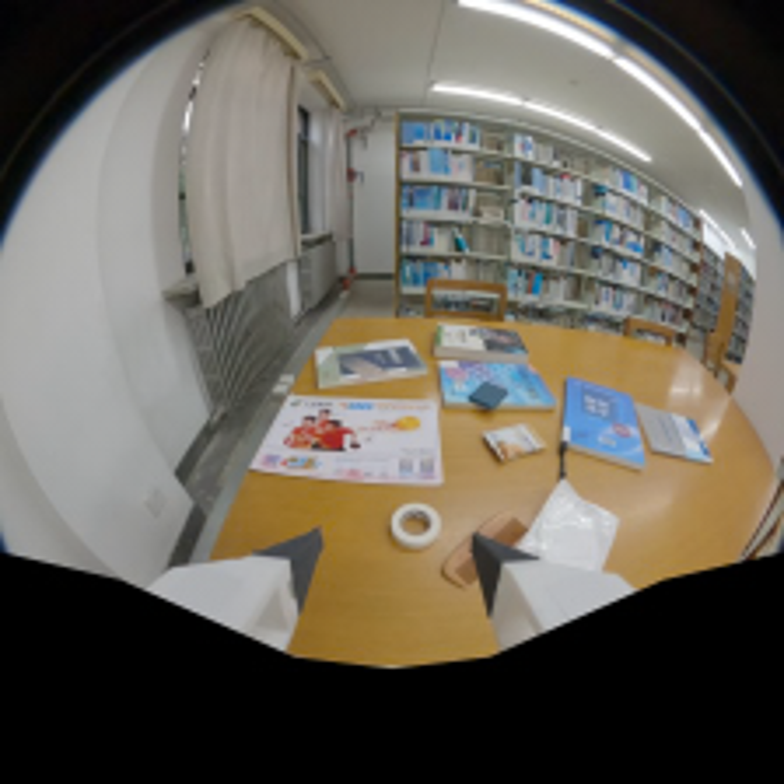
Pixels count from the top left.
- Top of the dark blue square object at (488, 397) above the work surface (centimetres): 2.0
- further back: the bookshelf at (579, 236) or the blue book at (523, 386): bookshelf
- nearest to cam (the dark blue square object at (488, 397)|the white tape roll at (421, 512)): white tape roll
